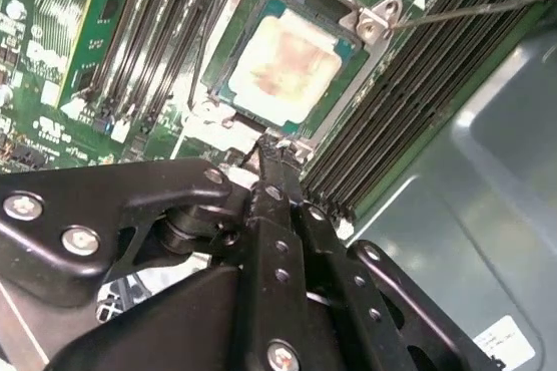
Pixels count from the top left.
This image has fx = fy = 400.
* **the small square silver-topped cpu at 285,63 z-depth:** 0.184m
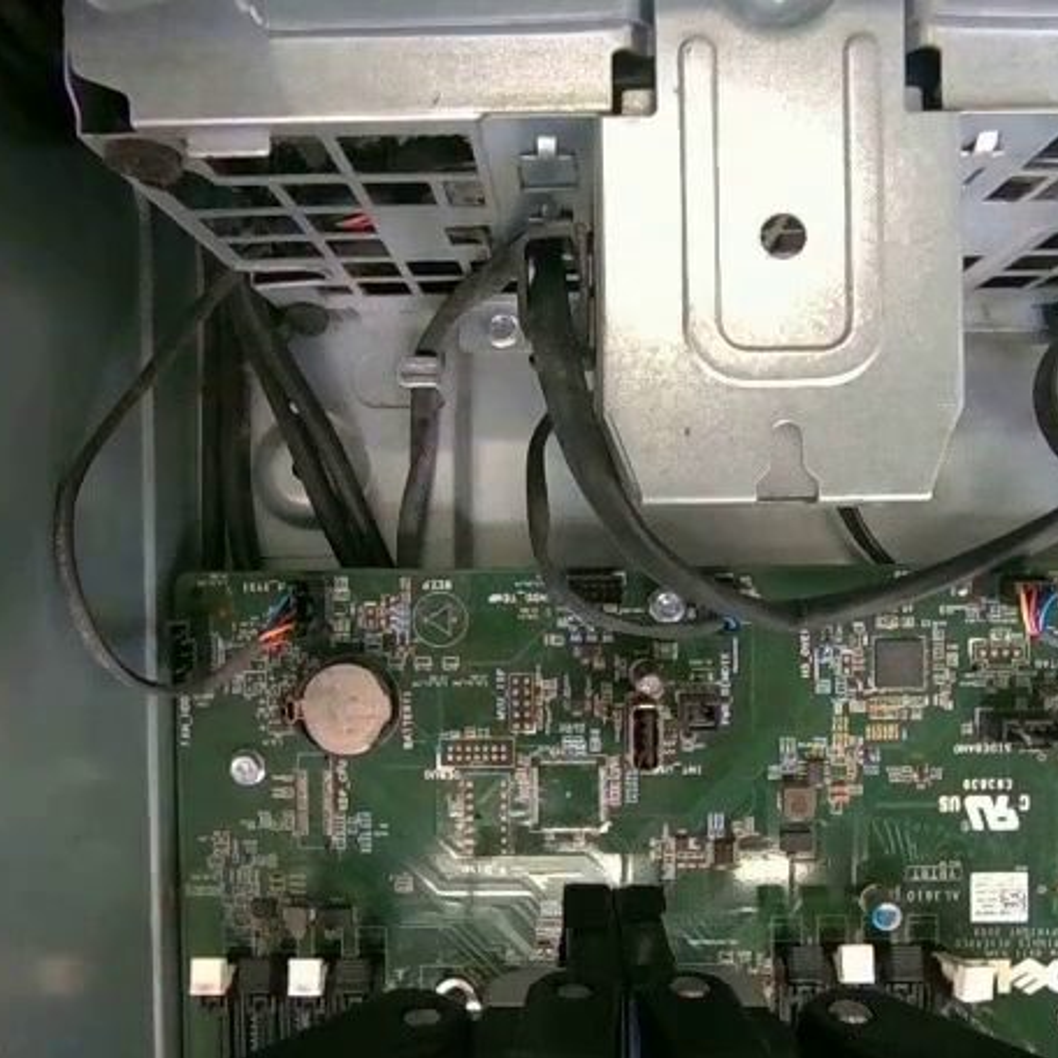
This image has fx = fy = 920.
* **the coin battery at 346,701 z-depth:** 0.200m
